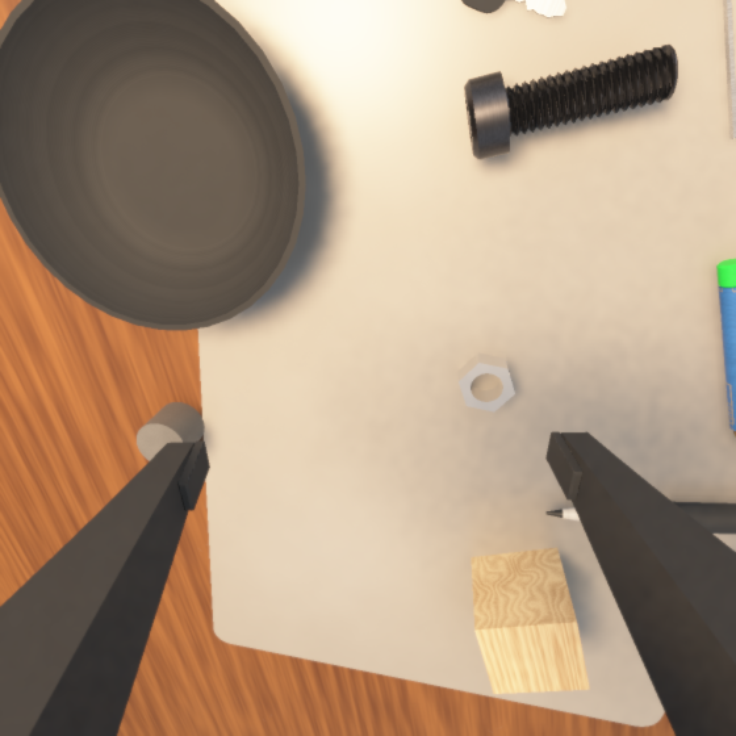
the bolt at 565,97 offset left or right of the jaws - right by 8 cm
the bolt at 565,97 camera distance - 20 cm
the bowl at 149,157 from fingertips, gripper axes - left by 11 cm, up by 5 cm, forward by 17 cm
